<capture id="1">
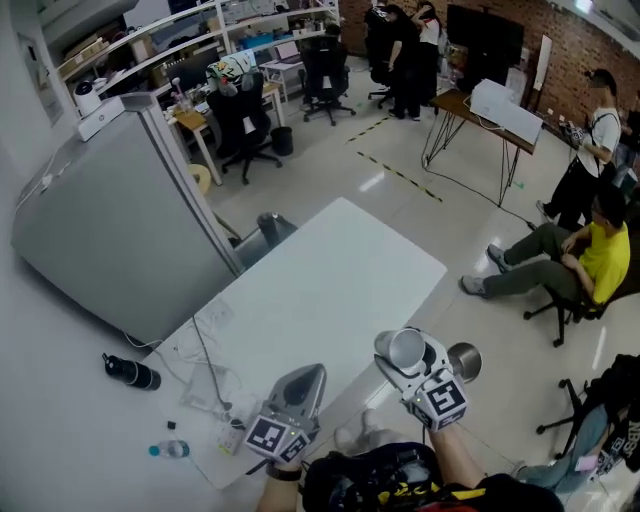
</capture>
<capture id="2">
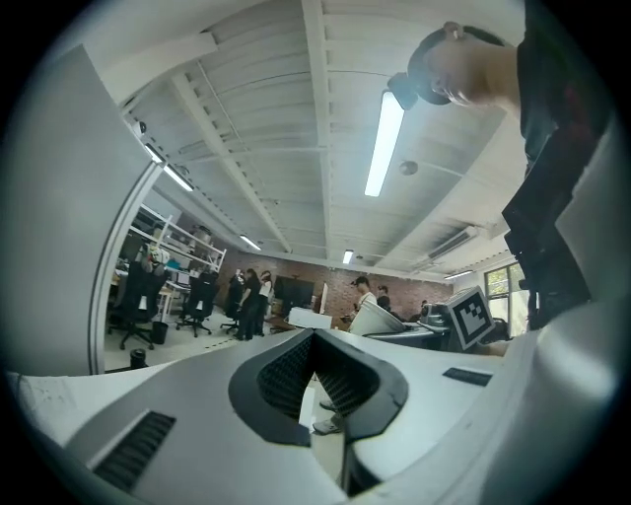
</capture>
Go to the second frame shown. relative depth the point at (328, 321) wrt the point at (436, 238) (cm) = -84
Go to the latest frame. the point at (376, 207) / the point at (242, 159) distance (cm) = 242
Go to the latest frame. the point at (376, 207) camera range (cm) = 256
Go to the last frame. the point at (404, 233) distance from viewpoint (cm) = 295
